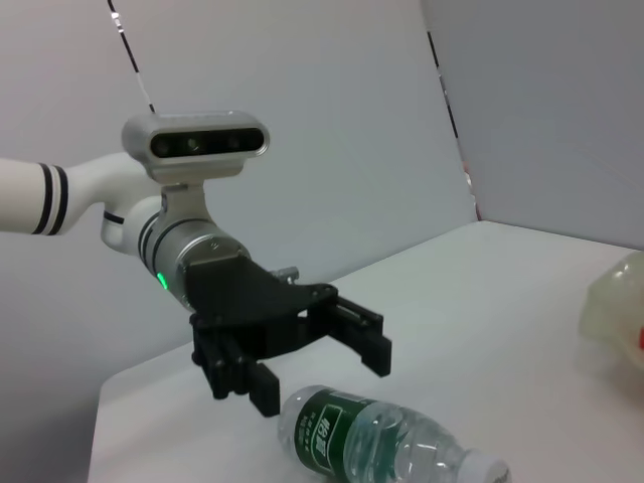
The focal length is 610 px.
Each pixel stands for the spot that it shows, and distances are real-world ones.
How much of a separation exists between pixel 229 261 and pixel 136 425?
0.339 m

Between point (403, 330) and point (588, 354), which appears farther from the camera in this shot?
point (403, 330)

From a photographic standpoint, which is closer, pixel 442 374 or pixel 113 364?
pixel 442 374

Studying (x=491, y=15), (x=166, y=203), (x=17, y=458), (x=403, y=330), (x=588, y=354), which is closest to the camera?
(x=166, y=203)

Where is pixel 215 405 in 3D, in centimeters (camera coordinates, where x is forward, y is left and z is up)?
(62.9, 11.6, -16.7)

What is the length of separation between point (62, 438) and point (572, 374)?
0.682 meters

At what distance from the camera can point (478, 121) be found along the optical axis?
0.850m

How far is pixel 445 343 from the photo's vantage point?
1.949 ft

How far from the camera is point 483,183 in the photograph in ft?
2.957

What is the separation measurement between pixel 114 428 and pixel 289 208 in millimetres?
372

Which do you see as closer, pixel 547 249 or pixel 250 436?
pixel 250 436

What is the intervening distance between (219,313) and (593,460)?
9.77 inches

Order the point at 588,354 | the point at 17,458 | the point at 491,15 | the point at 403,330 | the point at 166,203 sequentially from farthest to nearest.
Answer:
the point at 17,458 → the point at 491,15 → the point at 403,330 → the point at 588,354 → the point at 166,203

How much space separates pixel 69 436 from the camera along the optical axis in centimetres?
84.4

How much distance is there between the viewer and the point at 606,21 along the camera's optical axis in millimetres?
581

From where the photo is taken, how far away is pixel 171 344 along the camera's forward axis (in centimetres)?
86.3

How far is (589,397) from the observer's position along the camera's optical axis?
1.452 feet

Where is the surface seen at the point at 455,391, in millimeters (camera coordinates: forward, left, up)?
(507, -104, -123)

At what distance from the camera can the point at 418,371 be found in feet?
1.833

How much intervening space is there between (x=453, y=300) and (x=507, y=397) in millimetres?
220

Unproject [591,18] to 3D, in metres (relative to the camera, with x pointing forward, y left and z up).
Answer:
(0.598, -0.254, 0.218)

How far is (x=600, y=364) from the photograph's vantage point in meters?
0.477

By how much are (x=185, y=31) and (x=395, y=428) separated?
0.614 m
